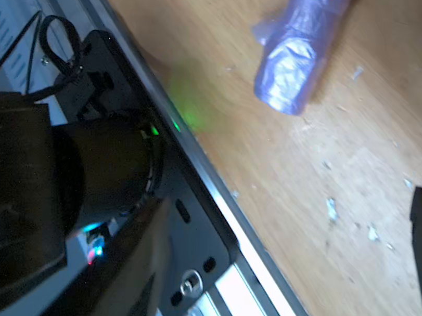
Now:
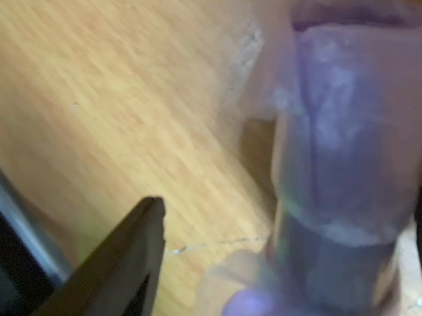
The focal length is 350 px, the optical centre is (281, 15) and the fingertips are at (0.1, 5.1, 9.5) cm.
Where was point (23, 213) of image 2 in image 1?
[140, 59]
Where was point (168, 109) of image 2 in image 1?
out of view
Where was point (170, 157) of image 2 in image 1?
[234, 15]
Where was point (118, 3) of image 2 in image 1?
out of view
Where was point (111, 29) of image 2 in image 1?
out of view
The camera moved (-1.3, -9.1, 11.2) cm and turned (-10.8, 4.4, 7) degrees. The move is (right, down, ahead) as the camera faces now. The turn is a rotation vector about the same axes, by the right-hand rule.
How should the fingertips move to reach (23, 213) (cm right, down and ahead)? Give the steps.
Match in image 1: (140, 59)
Lens distortion: small
Without the rotation = (140, 59) rotated by (10.8, -4.4, -7) degrees = (112, 12)
Parallax in y = 12 − 213 = -201 px
Pixels from centre = 12 − 15 = -3 px
Depth = (focal length × move down − pixels from centre × move ahead) / parallax = (350 × (-9.1) − (-3) × 11.2) / (-201) = (-3185 − (-33.6)) / (-201) = -3151.4 / (-201) = 15.7 cm
Right of the camera ≈ -11.7 cm
Down from the camera ≈ 8.3 cm
Offset = (right, down, depth) − fingertips = (-11.7, 8.3, 15.7) − (0.1, 5.1, 9.5) = (-11.8, 3.2, 6.2) cm
Would the fingertips close on that exact spot? no
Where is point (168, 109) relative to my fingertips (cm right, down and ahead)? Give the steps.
Match in image 1: out of view, so can't triangulate
Depth by eye ≈ 12.9 cm
Right of the camera ≈ -4.2 cm
Down from the camera ≈ 3.3 cm
Offset = (right, down, depth) − fingertips = (-4.2, 3.3, 12.9) − (0.1, 5.1, 9.5) = (-4.3, -1.8, 3.4) cm
Would the fingertips close on that exact spot? no
